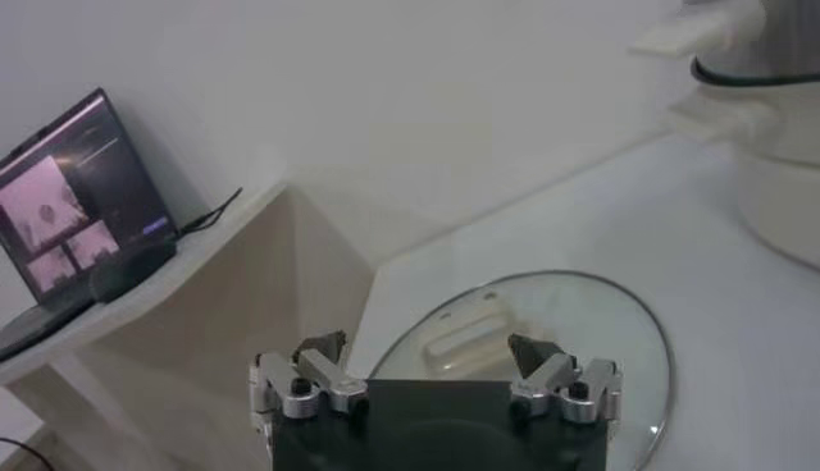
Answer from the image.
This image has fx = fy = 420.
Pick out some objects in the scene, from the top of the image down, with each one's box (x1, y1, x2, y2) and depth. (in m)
1. black laptop: [0, 90, 176, 361]; 0.678 m
2. glass pot lid: [372, 271, 674, 471]; 0.364 m

